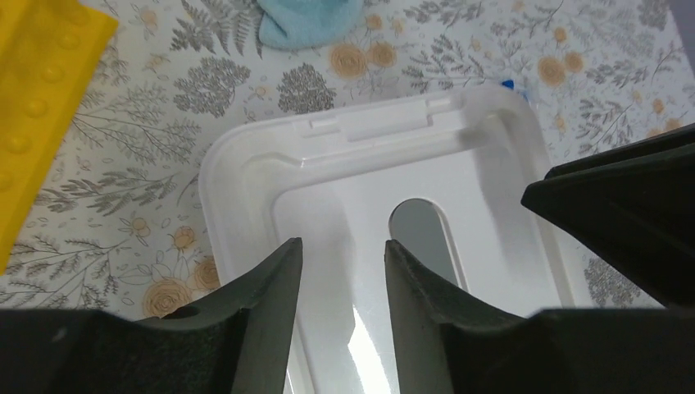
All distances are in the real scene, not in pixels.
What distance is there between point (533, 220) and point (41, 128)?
375 mm

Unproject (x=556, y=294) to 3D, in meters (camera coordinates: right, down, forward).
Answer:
(0.128, 0.058, 0.216)

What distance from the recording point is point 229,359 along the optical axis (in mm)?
60

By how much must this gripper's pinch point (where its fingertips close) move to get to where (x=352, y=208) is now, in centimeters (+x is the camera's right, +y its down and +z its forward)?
(0.4, -1.4, 4.1)

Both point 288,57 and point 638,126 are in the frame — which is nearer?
point 288,57

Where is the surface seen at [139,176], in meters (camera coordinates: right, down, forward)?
(-0.184, -0.022, 0.308)

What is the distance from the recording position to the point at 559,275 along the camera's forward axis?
216mm

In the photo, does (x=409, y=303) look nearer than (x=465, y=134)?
Yes

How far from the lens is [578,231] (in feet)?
0.539

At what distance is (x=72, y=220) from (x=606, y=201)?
0.370 metres

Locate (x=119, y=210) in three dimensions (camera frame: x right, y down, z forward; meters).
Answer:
(-0.198, 0.008, 0.300)

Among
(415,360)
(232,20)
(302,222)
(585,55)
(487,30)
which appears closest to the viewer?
(415,360)

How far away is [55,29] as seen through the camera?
0.292 m

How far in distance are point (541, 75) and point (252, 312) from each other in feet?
1.562

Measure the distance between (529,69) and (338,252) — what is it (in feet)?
1.256

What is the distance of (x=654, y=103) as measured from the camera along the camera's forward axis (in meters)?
0.475

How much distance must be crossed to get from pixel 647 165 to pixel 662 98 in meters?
0.485

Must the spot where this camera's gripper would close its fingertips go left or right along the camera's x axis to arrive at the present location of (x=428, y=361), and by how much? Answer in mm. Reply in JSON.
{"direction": "right", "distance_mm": 18}

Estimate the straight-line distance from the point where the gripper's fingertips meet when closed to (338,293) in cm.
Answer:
4.4

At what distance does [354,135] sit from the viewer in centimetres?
19.7

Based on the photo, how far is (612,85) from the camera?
0.460m

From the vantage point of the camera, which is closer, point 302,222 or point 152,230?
point 302,222

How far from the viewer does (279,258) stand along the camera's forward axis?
0.378 feet

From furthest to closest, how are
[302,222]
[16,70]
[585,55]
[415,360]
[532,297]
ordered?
[585,55], [16,70], [532,297], [302,222], [415,360]

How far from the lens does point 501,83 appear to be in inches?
16.37

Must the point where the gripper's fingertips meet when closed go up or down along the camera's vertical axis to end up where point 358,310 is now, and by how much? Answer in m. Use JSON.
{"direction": "down", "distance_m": 0.038}

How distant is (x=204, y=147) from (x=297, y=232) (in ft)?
0.624
